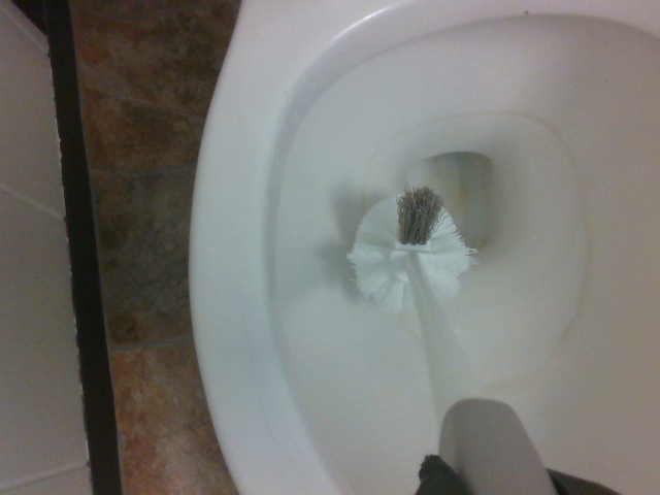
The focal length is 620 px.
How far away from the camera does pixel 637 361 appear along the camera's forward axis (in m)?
0.413

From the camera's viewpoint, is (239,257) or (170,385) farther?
(170,385)

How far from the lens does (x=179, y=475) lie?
652 mm

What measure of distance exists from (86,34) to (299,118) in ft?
1.700

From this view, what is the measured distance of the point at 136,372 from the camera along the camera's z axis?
26.63 inches

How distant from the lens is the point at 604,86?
422mm

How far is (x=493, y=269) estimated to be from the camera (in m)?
0.511

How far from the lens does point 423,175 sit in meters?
0.585

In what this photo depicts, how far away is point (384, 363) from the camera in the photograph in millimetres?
422

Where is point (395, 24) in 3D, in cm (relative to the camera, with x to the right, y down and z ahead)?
(3.6, -12.2, 35.4)

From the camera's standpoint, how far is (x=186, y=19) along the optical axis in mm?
773

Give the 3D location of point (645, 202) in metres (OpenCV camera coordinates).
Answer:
(0.210, -0.025, 0.422)

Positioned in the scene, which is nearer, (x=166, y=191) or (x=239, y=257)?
(x=239, y=257)

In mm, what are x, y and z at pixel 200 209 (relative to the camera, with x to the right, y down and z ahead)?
(-65, -15, 313)

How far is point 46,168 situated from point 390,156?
34.5 cm

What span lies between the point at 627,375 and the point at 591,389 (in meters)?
0.025

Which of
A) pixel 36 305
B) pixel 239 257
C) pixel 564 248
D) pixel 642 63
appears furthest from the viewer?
pixel 36 305

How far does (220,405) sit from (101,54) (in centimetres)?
59.6

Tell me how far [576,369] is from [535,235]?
11.5 cm

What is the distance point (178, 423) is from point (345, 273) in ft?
1.121

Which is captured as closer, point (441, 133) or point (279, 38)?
point (279, 38)

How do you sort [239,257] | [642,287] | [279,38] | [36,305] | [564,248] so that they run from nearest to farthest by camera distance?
1. [239,257]
2. [279,38]
3. [642,287]
4. [564,248]
5. [36,305]

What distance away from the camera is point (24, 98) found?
23.58 inches
